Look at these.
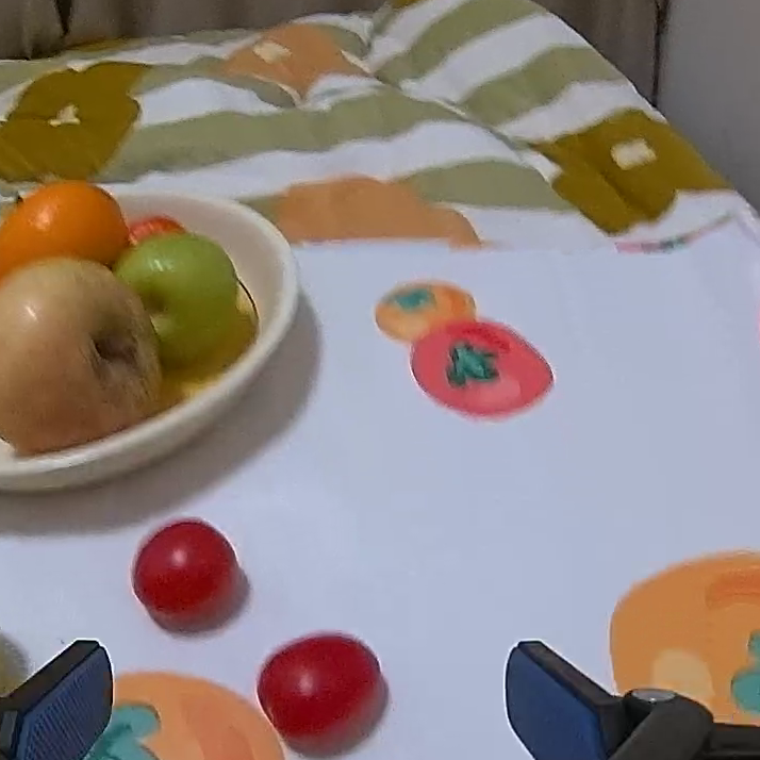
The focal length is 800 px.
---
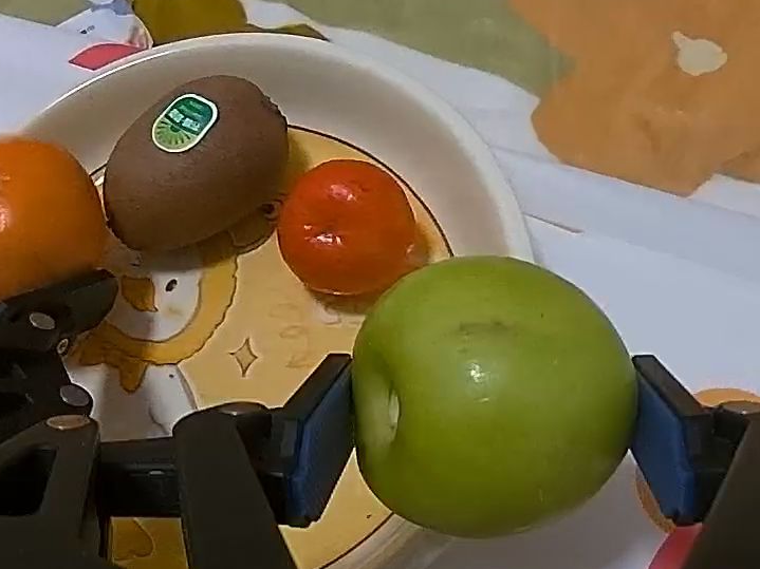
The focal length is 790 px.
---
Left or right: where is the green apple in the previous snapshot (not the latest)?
left
